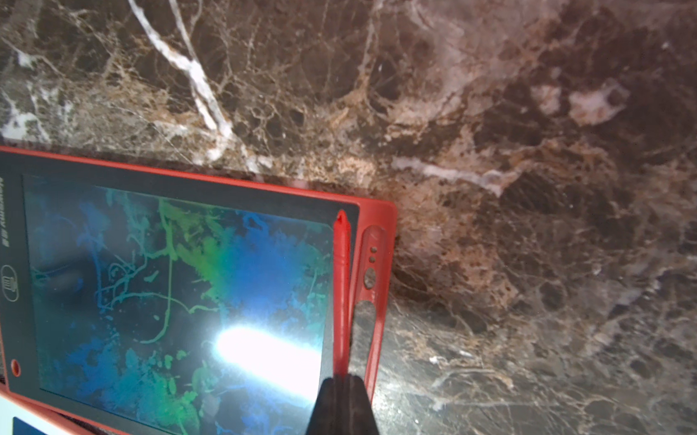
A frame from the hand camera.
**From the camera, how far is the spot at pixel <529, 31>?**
10 cm.

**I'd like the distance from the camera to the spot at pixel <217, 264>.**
13 cm.

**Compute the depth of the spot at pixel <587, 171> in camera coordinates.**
10 cm.

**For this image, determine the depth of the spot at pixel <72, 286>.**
15 cm.

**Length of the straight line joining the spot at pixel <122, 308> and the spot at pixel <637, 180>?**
23 cm.

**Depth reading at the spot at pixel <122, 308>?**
14 cm.

